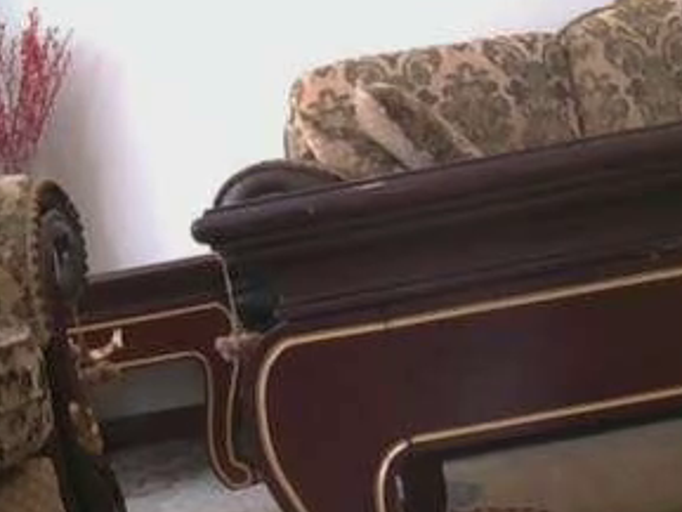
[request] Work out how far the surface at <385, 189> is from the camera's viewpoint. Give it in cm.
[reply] Roughly 67 cm.
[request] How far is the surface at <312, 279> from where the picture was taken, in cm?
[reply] Roughly 70 cm.
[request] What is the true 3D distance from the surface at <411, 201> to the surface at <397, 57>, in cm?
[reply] Roughly 192 cm.
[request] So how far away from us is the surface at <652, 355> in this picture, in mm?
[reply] Roughly 691 mm.
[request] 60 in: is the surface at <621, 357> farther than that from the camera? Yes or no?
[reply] No.
